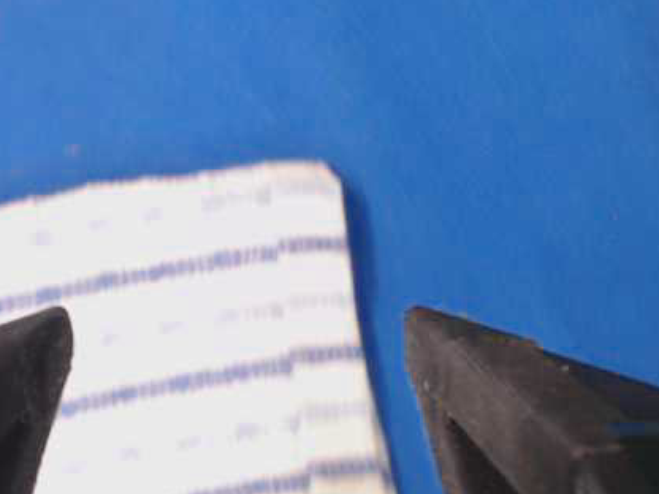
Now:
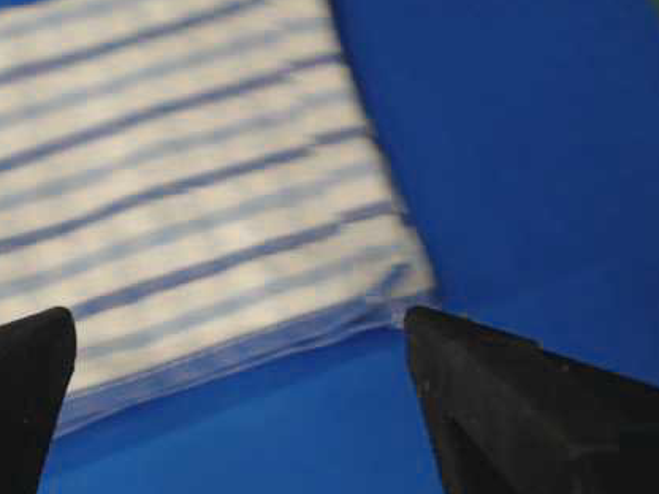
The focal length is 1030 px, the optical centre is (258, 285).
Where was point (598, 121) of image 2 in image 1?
out of view
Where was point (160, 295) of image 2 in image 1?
out of view
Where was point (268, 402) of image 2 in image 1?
out of view
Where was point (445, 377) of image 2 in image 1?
on the gripper
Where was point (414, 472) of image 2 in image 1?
out of view
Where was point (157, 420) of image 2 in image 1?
out of view
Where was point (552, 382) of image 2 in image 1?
on the gripper
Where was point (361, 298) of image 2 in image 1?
out of view
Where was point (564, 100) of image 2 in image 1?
hidden
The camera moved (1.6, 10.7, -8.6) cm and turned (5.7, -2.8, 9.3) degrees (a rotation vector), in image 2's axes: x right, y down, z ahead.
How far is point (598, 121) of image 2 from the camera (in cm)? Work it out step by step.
Same point in image 1: out of view, so can't triangulate
Depth ≈ 32.8 cm
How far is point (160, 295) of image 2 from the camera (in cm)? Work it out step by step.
Same point in image 1: out of view, so can't triangulate
Depth ≈ 29.8 cm
